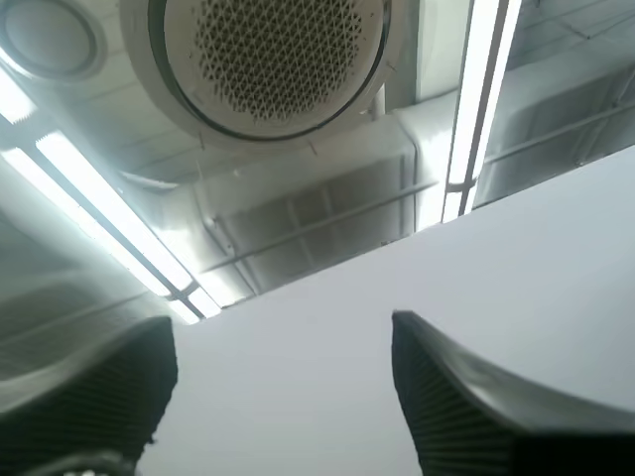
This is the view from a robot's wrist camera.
In this image, the depth of pixel (268, 409) is roughly 72.7 cm.
The distance between the lens and pixel (357, 161) is 141.4 cm.
From the viewpoint of this photo, pixel (599, 289) is 68.0 cm away.
Pixel (178, 219) and pixel (304, 357) differ in depth, and the closer of them is pixel (304, 357).
